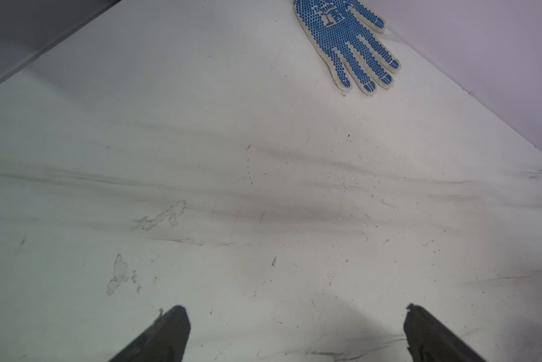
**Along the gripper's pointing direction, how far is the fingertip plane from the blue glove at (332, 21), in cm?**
about 34 cm

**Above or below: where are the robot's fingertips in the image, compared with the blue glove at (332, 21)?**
below

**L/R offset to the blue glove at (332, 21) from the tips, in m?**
right 0.05 m

